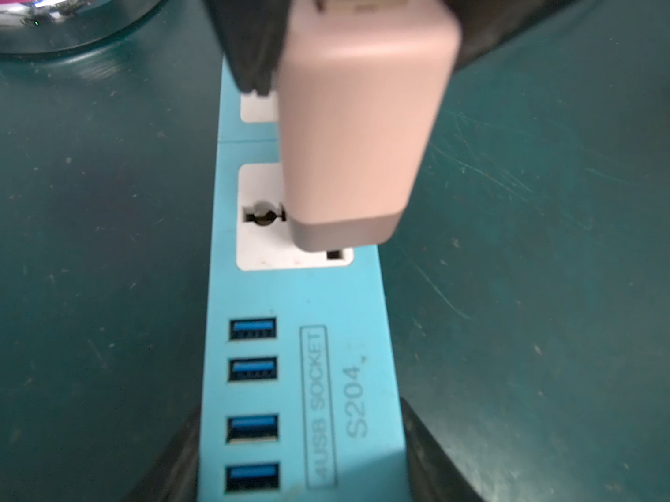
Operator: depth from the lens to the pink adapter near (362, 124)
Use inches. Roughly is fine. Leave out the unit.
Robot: 2
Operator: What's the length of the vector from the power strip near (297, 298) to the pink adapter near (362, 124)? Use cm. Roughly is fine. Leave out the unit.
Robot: 5
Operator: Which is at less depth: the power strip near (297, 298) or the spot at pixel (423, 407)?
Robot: power strip near (297, 298)
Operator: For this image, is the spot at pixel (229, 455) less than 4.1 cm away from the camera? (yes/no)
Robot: no
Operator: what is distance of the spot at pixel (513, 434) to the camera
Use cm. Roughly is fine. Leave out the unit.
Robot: 10
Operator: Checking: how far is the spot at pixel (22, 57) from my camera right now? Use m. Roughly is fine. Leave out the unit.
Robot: 0.13
